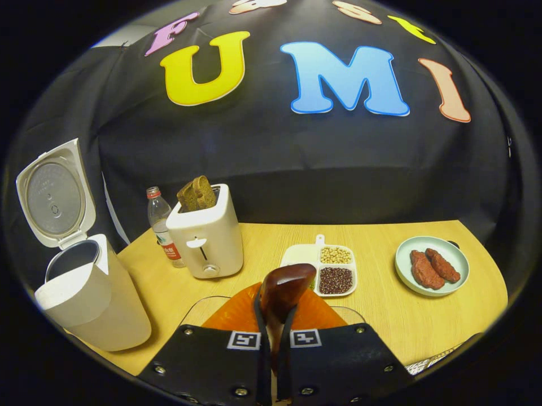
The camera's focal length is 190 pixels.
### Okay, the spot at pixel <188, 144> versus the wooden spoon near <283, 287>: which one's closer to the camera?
The closer one is the wooden spoon near <283, 287>.

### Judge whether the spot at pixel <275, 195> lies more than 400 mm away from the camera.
yes

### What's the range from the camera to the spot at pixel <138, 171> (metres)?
It's roughly 0.540 m from the lens.

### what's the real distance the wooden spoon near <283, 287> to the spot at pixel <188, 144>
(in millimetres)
Somewhere around 555 mm.

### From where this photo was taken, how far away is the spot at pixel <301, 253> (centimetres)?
Looks like 40.2 cm.

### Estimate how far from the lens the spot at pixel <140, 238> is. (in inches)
It's 21.1 in away.

